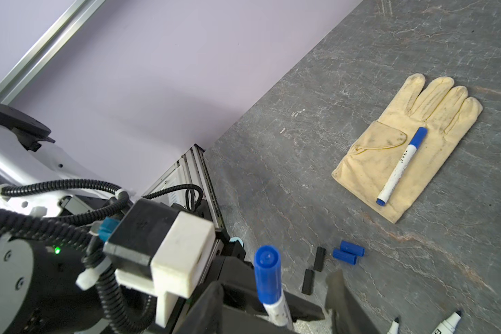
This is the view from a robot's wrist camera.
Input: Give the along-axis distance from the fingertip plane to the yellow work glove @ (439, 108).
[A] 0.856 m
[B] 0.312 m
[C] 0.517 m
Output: [B]
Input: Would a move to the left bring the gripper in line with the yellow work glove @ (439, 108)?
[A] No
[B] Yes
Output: [A]
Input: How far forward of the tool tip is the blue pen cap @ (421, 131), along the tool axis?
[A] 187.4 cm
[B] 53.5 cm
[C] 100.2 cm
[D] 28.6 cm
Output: [D]
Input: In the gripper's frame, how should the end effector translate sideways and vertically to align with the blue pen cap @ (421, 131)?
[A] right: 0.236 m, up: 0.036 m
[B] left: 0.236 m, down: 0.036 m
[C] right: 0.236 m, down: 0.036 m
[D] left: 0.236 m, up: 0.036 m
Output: [C]
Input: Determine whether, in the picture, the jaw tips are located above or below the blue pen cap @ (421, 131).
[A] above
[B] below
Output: [B]
